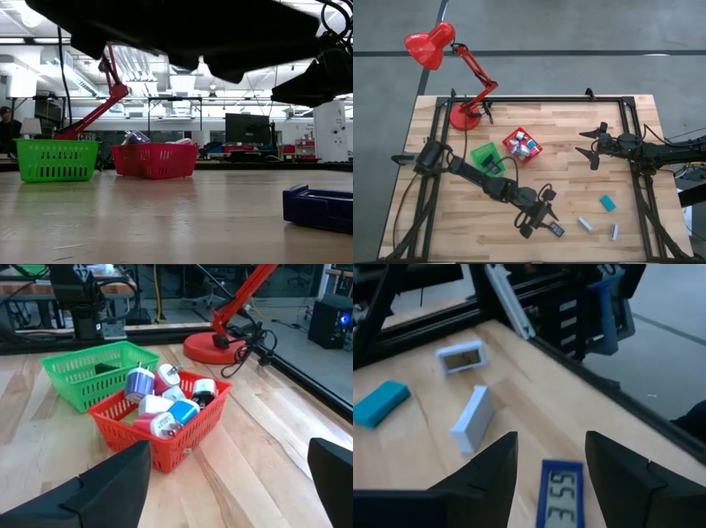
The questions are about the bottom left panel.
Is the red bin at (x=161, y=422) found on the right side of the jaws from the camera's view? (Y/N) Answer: N
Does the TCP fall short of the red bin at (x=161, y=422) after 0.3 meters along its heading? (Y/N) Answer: N
